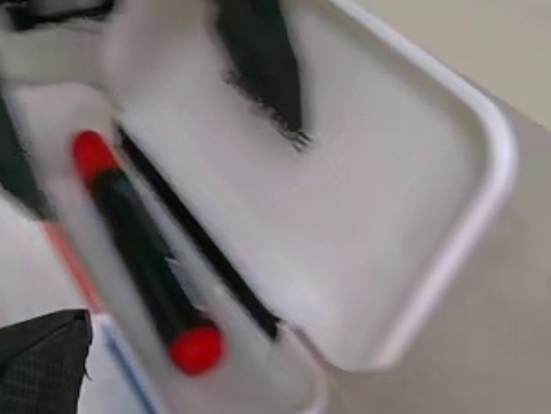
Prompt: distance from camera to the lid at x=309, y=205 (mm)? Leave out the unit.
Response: 236

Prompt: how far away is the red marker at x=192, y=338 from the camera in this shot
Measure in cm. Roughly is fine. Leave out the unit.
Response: 23

